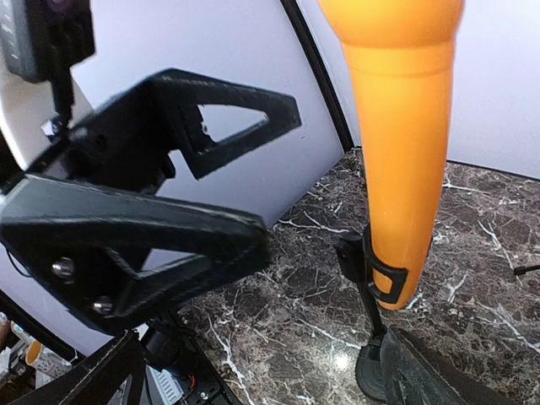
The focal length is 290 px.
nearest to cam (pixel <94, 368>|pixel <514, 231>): Pixel <94, 368>
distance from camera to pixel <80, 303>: 0.08 m
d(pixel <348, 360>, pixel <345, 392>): 0.05 m
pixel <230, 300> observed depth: 0.61 m
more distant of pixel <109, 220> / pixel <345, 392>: Pixel <345, 392>
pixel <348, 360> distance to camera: 0.40 m
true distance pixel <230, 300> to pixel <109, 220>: 0.59 m
